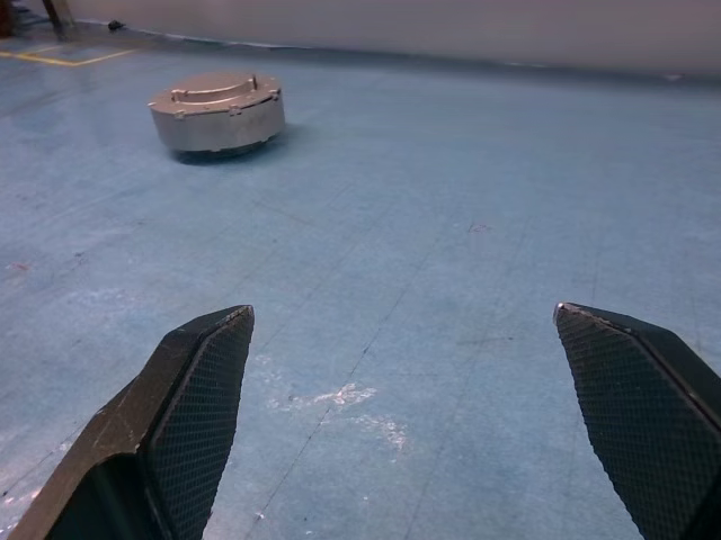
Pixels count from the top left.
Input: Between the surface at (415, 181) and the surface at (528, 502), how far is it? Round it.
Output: 8 inches
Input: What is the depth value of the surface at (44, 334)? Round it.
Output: 7 inches
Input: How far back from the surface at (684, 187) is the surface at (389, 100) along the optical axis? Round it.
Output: 6 inches
